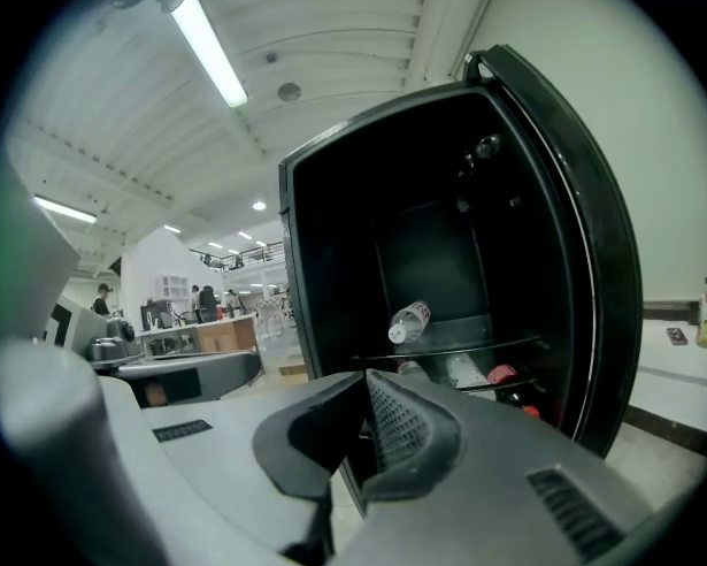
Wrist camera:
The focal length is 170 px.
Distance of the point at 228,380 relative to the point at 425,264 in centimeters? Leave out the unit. 49.8
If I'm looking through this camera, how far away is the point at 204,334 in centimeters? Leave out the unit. 181.2
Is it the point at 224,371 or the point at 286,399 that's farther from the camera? point at 224,371
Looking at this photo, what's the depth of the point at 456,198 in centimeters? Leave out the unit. 33.1
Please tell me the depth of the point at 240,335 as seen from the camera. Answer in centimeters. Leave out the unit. 188.9
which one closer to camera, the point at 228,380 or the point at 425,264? point at 228,380
